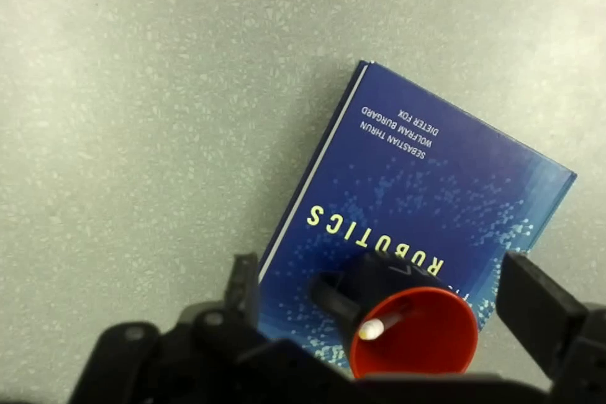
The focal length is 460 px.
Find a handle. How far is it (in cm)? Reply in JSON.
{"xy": [332, 301], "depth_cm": 29.7}
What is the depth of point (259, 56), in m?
0.34
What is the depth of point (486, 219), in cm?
37.5
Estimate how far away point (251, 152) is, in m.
0.36
